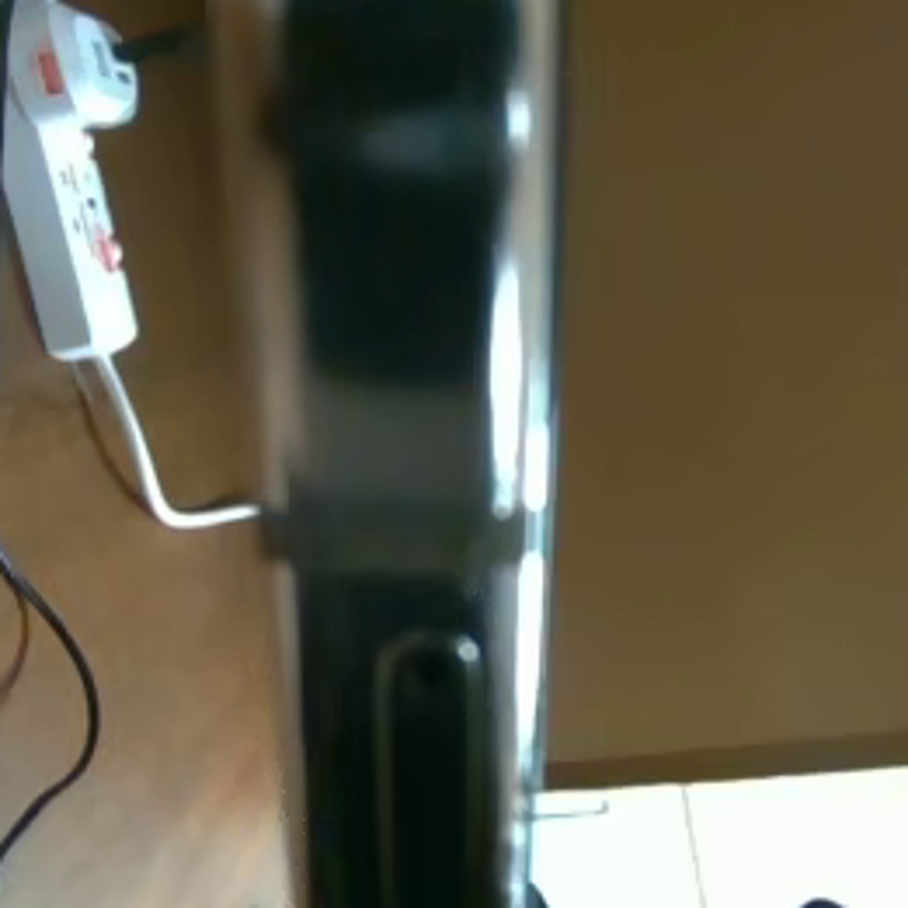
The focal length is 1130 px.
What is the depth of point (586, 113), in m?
0.834
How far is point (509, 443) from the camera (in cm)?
5.1
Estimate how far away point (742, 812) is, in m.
2.511
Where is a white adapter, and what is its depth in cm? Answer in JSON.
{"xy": [64, 81], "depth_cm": 49.4}
